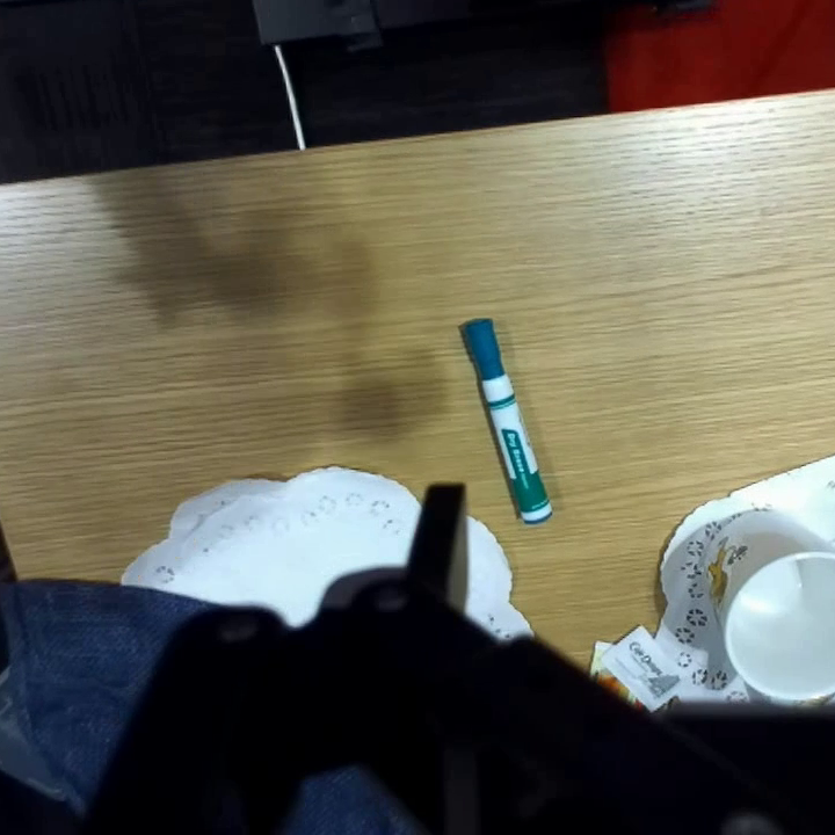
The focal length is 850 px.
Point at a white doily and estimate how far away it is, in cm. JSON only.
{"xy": [267, 537], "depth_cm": 53.9}
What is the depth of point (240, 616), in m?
0.108
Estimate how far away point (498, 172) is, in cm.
48.8
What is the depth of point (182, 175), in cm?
47.6
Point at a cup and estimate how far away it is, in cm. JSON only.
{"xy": [798, 598], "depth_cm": 55.4}
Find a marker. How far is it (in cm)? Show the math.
Location: (530, 496)
Opposite edges: (474, 319), (538, 522)
Apparent span = √((538 - 474)² + (522 - 319)²) = 213 px
Real span ≈ 13.3 cm
Depth = focal length × real span / apparent span = 850 × 13.3 / 213 = 53.1 cm
